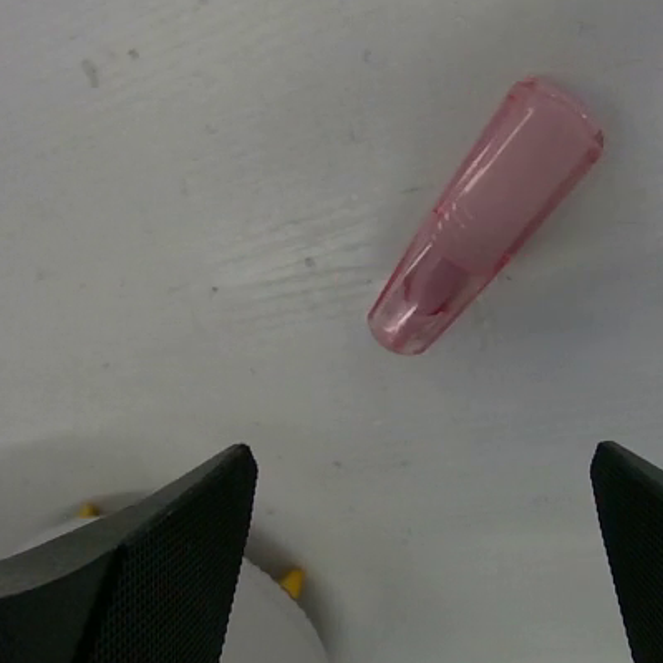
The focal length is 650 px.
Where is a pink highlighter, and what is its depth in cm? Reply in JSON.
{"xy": [484, 239], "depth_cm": 17.3}
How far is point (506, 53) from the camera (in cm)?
16.1
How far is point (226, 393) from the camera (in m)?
0.228
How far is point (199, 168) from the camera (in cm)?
18.8
